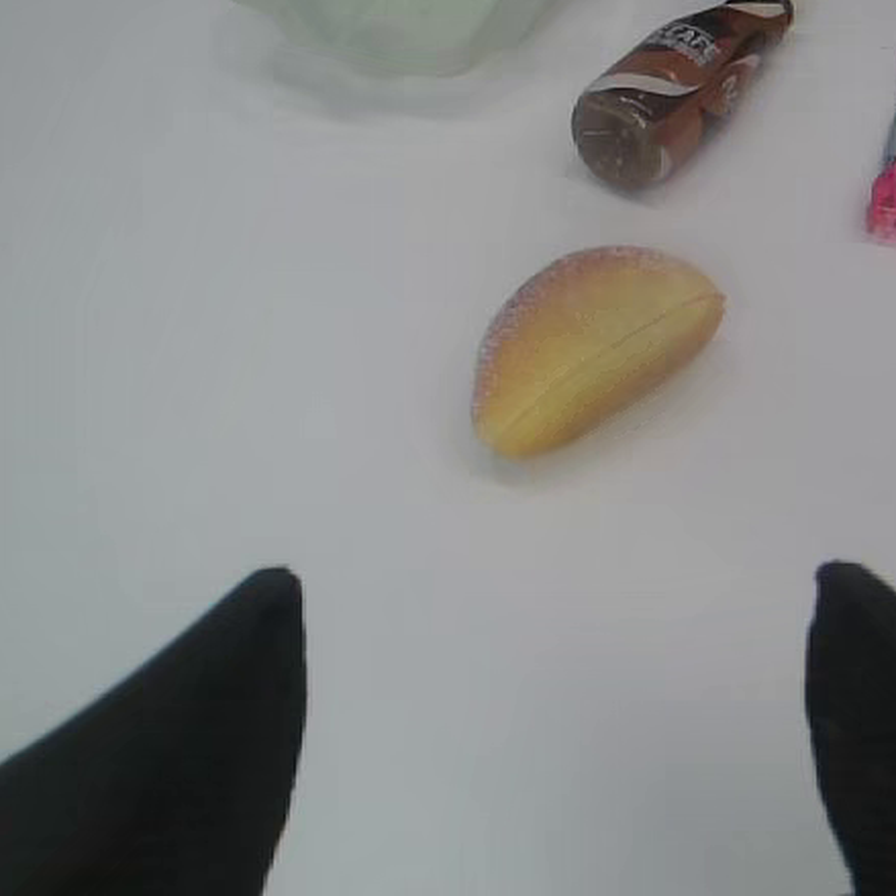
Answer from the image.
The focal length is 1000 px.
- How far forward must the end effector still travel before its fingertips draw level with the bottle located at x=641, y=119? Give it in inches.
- The bottle located at x=641, y=119: 15.1 inches.
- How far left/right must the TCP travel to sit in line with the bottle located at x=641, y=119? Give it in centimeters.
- Around 4.5 centimeters to the right.
